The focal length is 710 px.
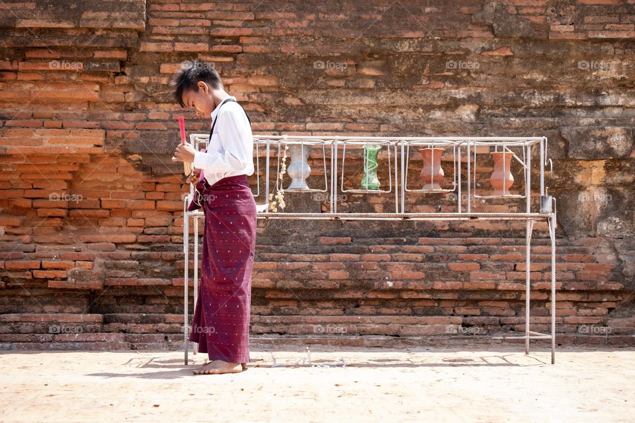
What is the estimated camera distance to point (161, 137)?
5.78 metres

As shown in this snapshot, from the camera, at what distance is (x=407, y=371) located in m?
4.28

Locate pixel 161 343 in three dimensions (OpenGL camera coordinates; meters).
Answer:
(-1.19, -1.01, -5.43)

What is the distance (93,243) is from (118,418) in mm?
3113

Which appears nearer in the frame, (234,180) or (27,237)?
(234,180)

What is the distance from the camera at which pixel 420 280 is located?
570 centimetres

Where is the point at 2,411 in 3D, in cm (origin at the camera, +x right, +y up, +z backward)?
(-135, -86, -304)

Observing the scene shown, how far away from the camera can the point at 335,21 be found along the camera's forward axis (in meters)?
5.97

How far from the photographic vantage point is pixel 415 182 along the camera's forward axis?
6012 mm

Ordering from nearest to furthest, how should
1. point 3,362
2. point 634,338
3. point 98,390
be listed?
point 98,390 → point 3,362 → point 634,338

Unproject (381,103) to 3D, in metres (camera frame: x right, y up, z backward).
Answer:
(0.55, 0.92, -6.04)

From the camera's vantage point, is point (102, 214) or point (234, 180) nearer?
point (234, 180)

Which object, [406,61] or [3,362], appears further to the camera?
[406,61]

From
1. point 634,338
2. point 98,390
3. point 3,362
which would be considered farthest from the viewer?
point 634,338

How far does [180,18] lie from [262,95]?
3.06 feet

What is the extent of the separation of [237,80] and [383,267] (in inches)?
77.6

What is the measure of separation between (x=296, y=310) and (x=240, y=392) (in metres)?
2.28

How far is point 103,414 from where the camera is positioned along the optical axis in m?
2.99

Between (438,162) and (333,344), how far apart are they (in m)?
1.65

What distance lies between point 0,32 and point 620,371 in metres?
5.28

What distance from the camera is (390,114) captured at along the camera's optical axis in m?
6.05

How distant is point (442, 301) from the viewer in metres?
5.78

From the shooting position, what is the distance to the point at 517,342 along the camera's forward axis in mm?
5730
